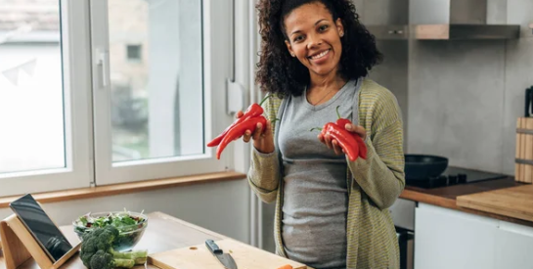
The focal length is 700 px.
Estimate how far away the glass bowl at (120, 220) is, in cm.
196.6
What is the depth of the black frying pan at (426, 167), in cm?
282.6
